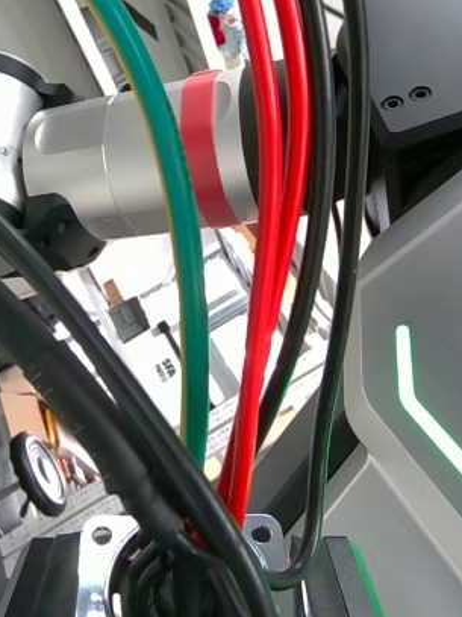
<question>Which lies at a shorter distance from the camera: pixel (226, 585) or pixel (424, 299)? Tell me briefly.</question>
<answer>Pixel (226, 585), it seems.</answer>
